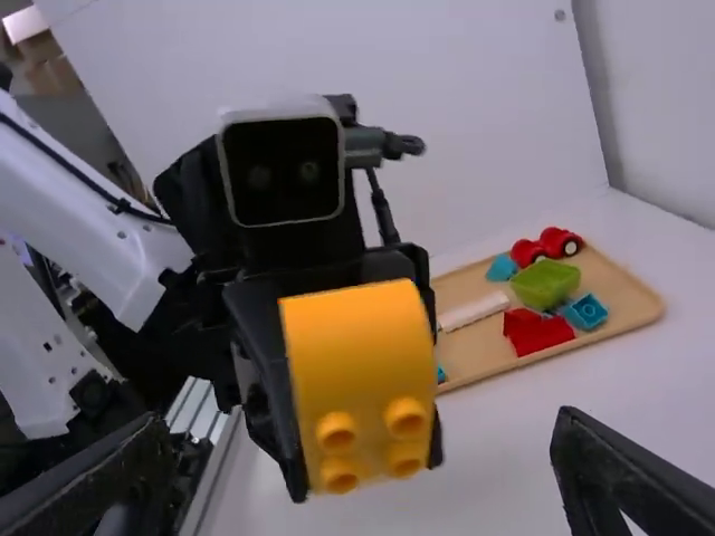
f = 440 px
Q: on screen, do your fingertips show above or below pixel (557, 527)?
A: above
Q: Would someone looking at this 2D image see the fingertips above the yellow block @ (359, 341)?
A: no
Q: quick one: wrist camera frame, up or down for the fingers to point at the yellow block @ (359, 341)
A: up
